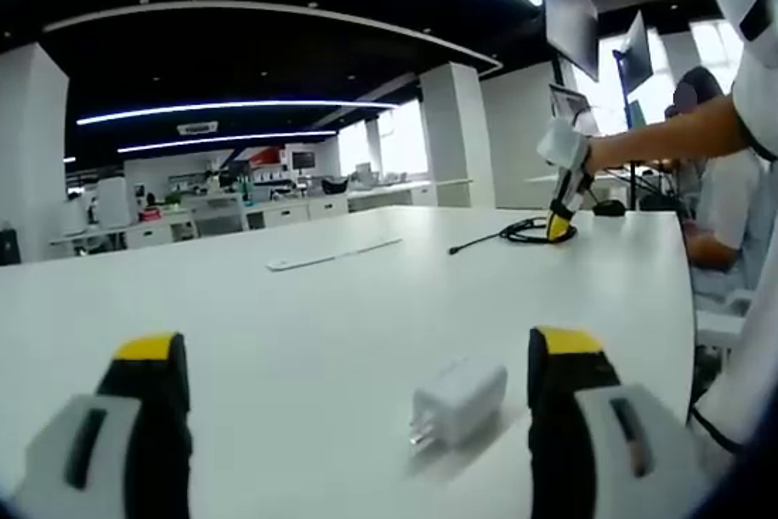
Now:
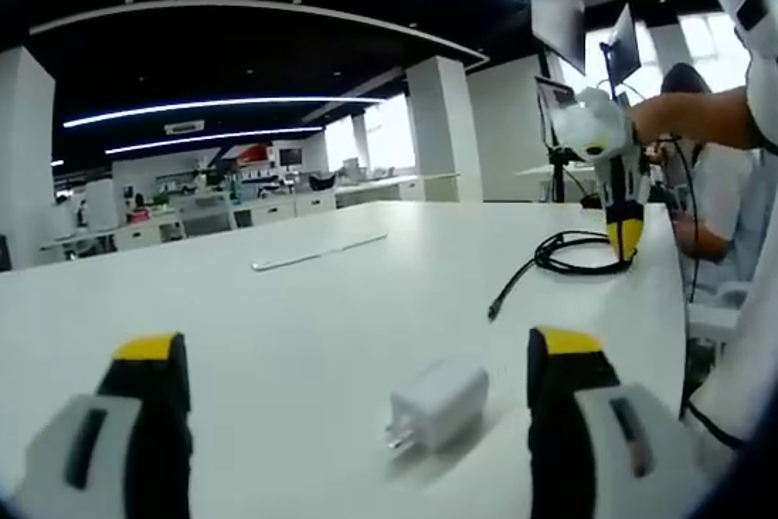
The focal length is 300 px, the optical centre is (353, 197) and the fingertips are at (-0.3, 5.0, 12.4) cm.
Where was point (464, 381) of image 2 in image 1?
[485, 378]
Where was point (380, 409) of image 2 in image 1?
[399, 407]
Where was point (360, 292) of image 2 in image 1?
[376, 294]
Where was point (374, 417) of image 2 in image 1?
[394, 415]
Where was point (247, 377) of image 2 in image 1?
[260, 375]
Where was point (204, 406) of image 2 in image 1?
[207, 405]
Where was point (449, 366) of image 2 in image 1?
[469, 365]
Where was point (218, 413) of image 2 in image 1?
[222, 411]
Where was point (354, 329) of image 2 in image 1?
[372, 330]
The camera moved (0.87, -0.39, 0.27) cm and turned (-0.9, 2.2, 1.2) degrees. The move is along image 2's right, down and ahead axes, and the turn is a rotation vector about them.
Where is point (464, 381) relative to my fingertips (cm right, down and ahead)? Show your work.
In image 1: (485, 378)
Lens distortion: too large to triangulate
Estimated depth ≈ 12.0 cm
Right of the camera ≈ 5.5 cm
Down from the camera ≈ 9.1 cm
Offset = (right, down, depth) - fingertips = (5.5, 9.1, 12.0) - (-0.3, 5.0, 12.4) = (5.8, 4.1, -0.4) cm
Would closing now pinch that exact spot? no
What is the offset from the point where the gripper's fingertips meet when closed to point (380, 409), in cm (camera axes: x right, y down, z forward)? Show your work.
In image 1: (399, 407)
Lens distortion: too large to triangulate
Estimated depth ≈ 15.4 cm
Right of the camera ≈ 1.7 cm
Down from the camera ≈ 13.4 cm
Offset = (right, down, depth) - fingertips = (1.7, 13.4, 15.4) - (-0.3, 5.0, 12.4) = (2.0, 8.4, 3.0) cm
Would closing now pinch that exact spot? no
